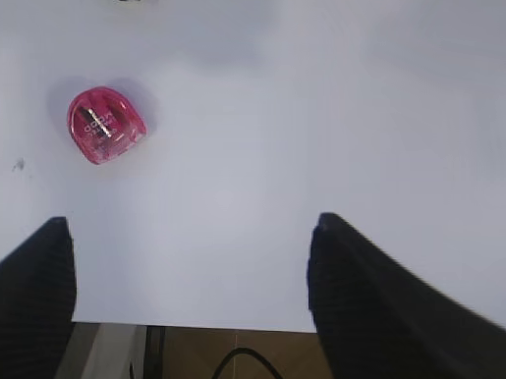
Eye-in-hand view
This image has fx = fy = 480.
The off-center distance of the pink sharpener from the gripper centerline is 0.04 m left.
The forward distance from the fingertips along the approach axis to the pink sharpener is 0.14 m.
